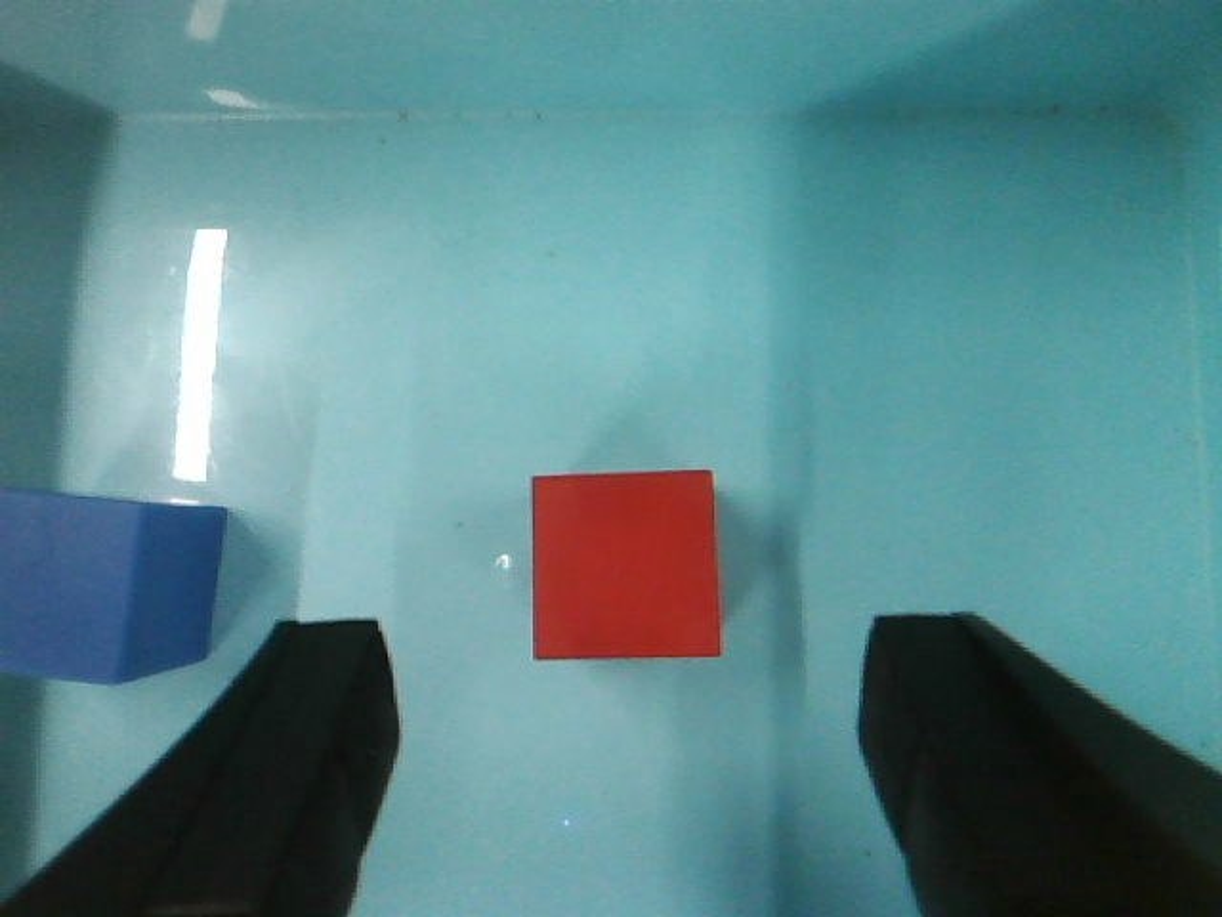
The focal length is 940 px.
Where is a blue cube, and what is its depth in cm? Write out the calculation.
Pixel: (105, 583)
Opposite edges: (99, 682), (114, 499)
Size in the image = √((114 - 99)² + (682 - 499)²) = 184 px
Actual size ≈ 3.5 cm
Distance from the camera = focal length × actual size / size in the image = 940 × 3.5 / 184 = 17.9 cm
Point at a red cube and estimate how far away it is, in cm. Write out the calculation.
Pixel: (625, 564)
Opposite edges: (627, 472), (627, 658)
Size in the image = 658 - 472 = 186 px
Actual size ≈ 3.5 cm
Distance from the camera = focal length × actual size / size in the image = 940 × 3.5 / 186 = 17.7 cm
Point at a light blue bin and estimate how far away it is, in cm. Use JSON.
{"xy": [993, 287], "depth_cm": 22.0}
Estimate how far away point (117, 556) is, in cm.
18.5
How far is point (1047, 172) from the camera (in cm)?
22.3
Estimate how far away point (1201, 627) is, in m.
0.206
